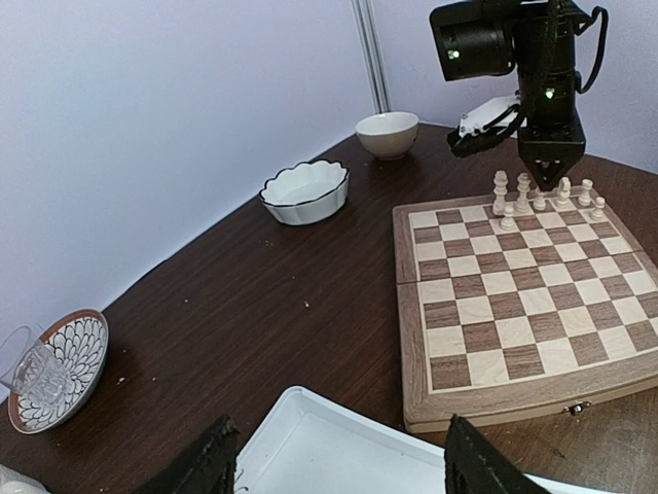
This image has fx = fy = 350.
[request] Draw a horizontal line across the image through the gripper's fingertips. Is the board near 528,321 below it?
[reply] No.
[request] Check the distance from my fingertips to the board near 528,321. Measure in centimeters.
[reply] My estimate: 23.9 cm.
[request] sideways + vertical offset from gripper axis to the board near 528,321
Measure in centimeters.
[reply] Move the gripper 16.2 cm to the right and 7.4 cm down.
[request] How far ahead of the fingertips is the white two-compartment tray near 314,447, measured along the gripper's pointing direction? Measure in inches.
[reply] About 4.0 in, forward only.
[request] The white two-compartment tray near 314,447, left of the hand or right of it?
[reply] Pretty sure it's left.
